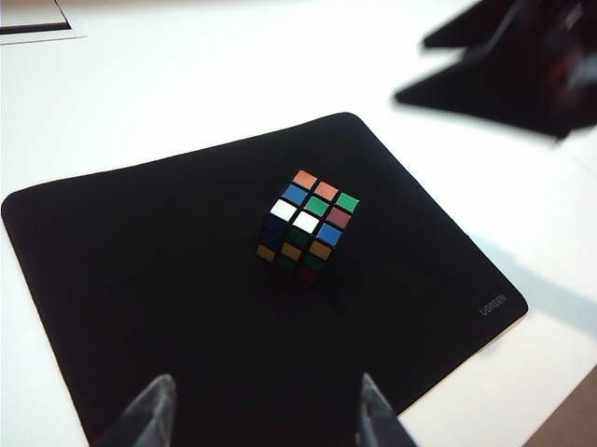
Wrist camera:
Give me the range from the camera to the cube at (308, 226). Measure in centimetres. I'd say 31.2 cm.
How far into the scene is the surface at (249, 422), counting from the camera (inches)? Its depth is about 10.9 in.
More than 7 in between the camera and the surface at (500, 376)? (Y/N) Y
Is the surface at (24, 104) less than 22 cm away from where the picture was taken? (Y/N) N
